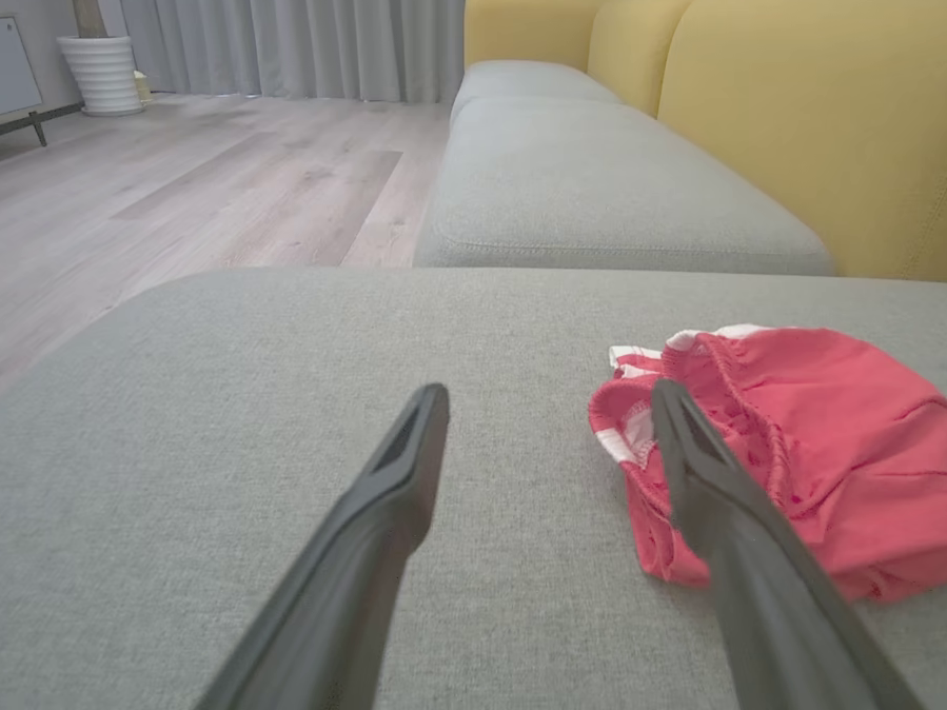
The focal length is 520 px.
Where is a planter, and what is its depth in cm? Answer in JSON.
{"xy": [99, 58], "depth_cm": 244.6}
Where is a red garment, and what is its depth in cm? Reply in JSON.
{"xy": [834, 423], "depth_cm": 23.1}
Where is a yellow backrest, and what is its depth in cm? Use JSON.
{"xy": [942, 105], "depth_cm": 57.8}
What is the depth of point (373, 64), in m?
3.286
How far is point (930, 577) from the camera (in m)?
0.197
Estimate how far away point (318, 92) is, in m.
3.344
